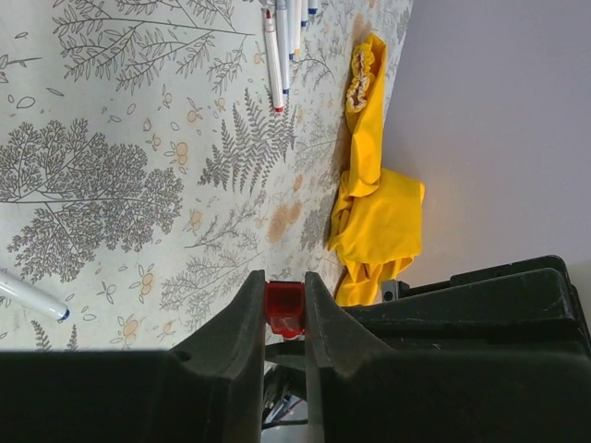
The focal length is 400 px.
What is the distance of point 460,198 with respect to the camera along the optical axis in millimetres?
760

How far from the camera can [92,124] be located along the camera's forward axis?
210mm

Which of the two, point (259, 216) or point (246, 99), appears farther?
point (259, 216)

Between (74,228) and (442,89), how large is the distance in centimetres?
70.4

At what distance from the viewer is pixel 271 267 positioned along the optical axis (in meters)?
0.47

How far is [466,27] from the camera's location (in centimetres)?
70.7

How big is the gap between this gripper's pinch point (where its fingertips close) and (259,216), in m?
0.26

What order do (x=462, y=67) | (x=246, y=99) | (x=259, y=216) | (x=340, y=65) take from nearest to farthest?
1. (x=246, y=99)
2. (x=259, y=216)
3. (x=340, y=65)
4. (x=462, y=67)

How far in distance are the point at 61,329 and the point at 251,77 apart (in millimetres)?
230

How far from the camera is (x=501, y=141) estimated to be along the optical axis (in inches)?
28.04

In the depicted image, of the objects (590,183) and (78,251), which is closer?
(78,251)

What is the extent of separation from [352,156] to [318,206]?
84 millimetres

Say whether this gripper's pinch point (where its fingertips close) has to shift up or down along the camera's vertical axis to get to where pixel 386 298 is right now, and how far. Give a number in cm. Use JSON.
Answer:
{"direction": "down", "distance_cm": 2.4}

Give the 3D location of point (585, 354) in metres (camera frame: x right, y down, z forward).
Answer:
(0.111, 0.051, 0.151)

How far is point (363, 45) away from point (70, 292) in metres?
0.43

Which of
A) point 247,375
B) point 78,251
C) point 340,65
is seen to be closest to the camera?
point 247,375

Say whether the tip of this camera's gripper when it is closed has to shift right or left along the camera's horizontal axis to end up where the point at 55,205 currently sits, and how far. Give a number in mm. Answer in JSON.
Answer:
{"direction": "left", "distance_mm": 121}

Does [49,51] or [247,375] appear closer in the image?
[247,375]

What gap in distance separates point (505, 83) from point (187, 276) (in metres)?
0.65

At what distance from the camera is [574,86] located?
651 millimetres

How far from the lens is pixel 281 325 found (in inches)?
5.45

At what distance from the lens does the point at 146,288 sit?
11.20 inches

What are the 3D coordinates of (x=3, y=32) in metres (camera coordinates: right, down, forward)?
(-0.121, -0.078, 0.162)

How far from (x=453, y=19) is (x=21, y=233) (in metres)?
0.77

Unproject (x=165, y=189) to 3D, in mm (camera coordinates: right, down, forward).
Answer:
(-90, -22, 274)

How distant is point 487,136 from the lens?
2.368 ft

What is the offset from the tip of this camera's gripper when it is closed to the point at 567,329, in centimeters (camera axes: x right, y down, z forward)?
(11.0, 2.2, 0.5)
